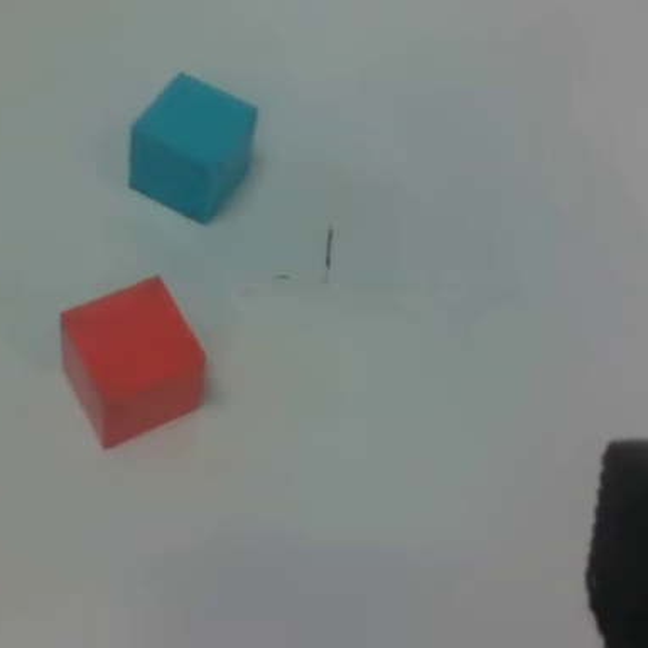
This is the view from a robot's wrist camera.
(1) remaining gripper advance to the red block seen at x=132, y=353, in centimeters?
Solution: 21.3
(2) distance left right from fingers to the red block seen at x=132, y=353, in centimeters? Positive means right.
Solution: -1.7
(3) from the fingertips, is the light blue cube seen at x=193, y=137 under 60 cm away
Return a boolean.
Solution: True
